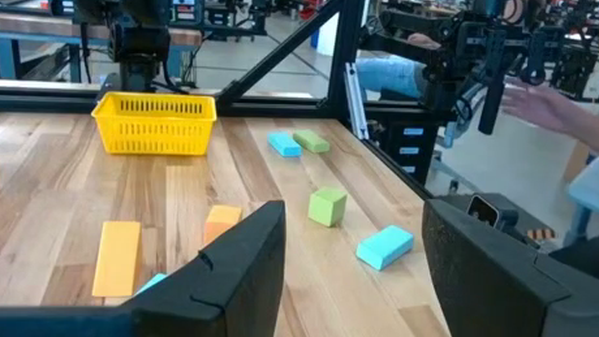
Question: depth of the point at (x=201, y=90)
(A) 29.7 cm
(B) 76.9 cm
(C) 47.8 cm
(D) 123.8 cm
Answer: B

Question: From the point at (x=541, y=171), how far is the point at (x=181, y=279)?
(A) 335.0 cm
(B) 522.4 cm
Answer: A

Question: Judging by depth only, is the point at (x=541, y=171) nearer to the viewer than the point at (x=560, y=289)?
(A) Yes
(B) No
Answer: B

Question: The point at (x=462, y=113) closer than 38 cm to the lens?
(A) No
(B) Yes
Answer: A

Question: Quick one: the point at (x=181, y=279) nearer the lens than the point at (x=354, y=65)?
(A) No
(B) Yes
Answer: B

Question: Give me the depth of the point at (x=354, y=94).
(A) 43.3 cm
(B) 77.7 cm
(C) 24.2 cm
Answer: B

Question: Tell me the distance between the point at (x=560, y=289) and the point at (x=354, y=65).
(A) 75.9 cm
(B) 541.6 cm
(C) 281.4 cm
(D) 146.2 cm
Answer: A

